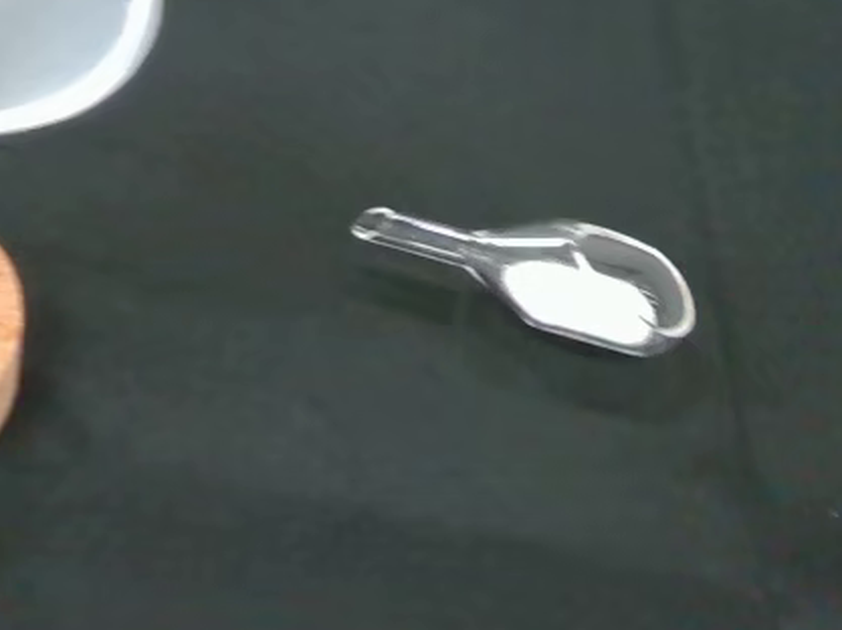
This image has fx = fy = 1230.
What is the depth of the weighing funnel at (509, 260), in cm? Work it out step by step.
Physical span ≈ 10.6 cm
Opposite edges: (363, 216), (696, 316)
Apparent span = √((696 − 363)² + (316 − 216)²) = 348 px
Distance from the camera = focal length × physical span / apparent span = 1230 × 10.6 / 348 = 37.5 cm
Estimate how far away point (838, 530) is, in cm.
36.0
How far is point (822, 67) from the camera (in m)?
0.499
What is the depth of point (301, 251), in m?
0.381
